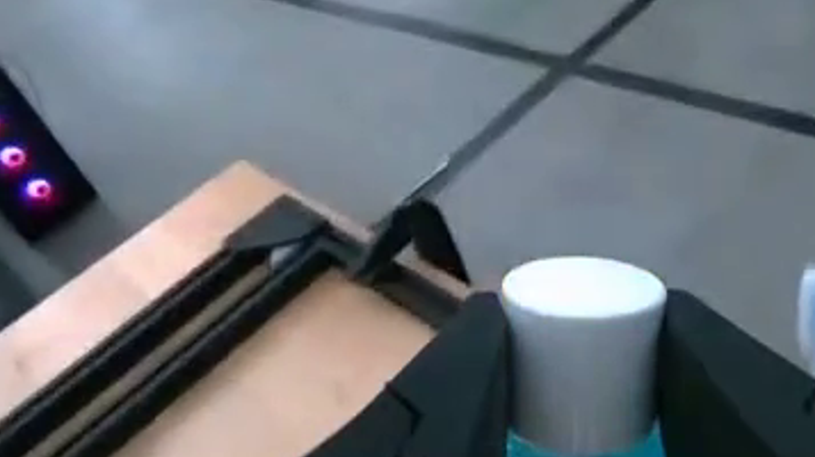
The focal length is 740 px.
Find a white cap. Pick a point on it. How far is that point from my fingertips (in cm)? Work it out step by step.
Where the fingertips would meet: pixel (588, 326), depth ≈ 10.9 cm
White cap: pixel (583, 305), depth ≈ 9.2 cm
Ahead = object depth − fingertip depth = 9.2 − 10.9 = -1.7 cm
Right of the fingertips ≈ -0.2 cm
Down from the fingertips ≈ -0.6 cm
Distance = √(ahead² + right² + down²) = √((-1.7)² + (-0.2)² + (-0.6)²) = 1.8 cm
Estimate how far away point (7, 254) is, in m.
2.155
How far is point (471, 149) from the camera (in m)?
2.044
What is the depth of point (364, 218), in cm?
193.5
